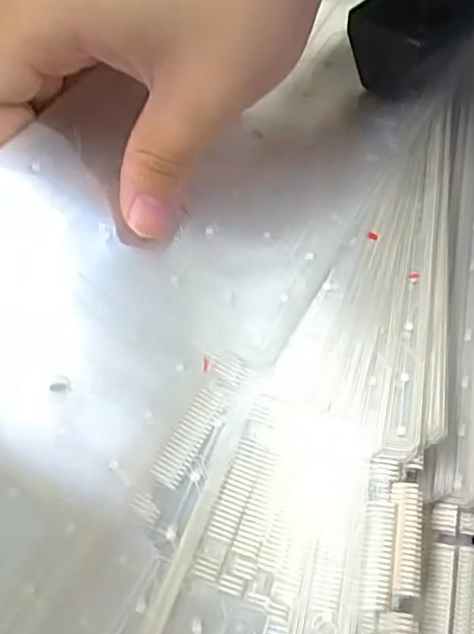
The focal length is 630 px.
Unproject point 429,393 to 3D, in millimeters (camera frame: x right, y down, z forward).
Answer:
(65, 26, 210)

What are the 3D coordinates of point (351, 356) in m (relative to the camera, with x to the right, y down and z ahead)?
(0.040, 0.014, 0.215)

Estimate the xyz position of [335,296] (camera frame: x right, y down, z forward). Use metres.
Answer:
(0.035, -0.007, 0.223)

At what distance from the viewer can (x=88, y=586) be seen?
18.5 cm

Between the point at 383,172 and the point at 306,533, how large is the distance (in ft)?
0.445

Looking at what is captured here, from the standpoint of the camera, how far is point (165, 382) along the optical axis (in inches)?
8.35

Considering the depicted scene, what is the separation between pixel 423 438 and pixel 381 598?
51 mm

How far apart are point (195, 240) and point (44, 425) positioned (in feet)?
0.272

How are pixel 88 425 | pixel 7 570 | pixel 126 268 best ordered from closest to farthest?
pixel 7 570
pixel 88 425
pixel 126 268

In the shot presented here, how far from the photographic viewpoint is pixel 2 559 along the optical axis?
0.590 ft

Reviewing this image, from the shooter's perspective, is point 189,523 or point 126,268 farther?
point 126,268

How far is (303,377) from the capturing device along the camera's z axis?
214mm

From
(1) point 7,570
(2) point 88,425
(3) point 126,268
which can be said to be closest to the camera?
(1) point 7,570

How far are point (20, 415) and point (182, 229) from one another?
8.5 cm

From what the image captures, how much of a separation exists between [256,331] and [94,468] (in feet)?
0.225

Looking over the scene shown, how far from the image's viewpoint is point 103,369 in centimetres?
20.7

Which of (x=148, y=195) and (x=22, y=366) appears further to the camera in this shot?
(x=148, y=195)

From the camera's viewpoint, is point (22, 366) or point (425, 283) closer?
point (22, 366)

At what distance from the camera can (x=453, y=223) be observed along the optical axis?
0.807 feet

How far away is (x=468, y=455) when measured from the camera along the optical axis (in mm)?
220

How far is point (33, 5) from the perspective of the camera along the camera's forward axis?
18.0cm

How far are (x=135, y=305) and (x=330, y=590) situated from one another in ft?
0.364

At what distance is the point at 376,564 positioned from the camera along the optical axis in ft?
0.633
